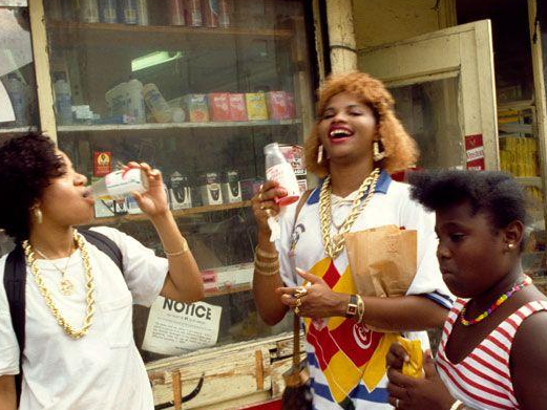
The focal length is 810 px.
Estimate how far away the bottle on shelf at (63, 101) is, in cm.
368.0
